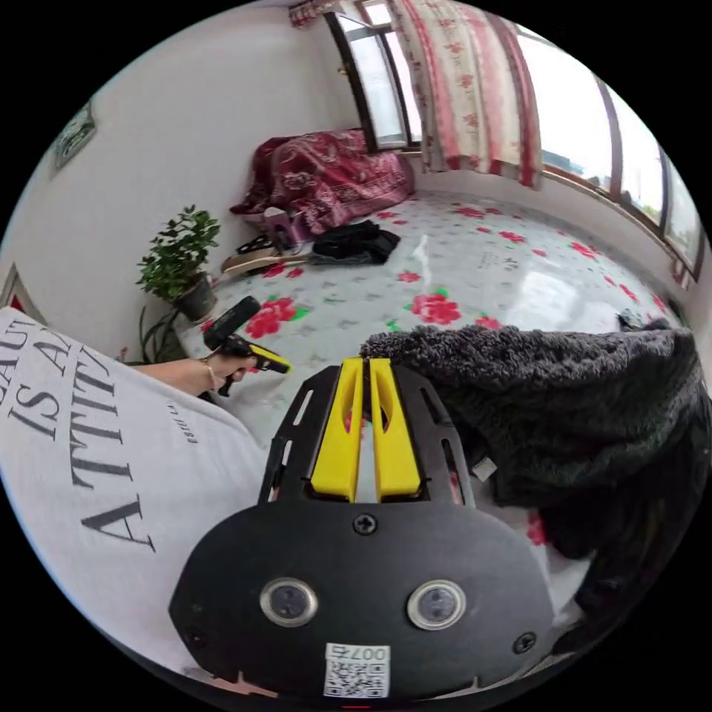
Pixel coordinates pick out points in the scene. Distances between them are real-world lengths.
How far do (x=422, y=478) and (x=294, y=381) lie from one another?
0.488 m

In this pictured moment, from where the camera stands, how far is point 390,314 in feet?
1.990

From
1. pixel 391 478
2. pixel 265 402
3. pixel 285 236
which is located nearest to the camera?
pixel 391 478

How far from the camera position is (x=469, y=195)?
1192 mm

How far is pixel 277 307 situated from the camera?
2.419 feet

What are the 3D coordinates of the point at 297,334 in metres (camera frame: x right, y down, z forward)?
(-0.188, -0.095, 0.629)

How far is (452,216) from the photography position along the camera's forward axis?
1.022m

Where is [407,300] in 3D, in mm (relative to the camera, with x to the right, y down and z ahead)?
(156, -205, 633)

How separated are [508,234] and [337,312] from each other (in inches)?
41.57

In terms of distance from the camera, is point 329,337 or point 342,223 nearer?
point 329,337

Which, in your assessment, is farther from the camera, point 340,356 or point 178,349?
point 178,349

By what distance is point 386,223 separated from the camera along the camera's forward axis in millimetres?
1052

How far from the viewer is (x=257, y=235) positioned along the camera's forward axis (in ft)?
3.851

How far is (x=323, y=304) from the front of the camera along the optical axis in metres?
0.690

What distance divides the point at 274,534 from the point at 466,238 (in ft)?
3.857

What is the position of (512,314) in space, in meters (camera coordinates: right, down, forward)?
(0.476, -0.155, 0.527)

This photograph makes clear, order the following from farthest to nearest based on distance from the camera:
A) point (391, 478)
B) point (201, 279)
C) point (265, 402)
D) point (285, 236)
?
point (285, 236) → point (201, 279) → point (265, 402) → point (391, 478)

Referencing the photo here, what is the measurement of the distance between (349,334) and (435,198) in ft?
5.040

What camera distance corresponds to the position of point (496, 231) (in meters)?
0.856

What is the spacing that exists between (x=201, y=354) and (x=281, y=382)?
0.452m

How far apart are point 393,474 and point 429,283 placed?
2.366ft

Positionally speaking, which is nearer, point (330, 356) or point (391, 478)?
point (391, 478)

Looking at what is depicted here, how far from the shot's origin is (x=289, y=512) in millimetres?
47
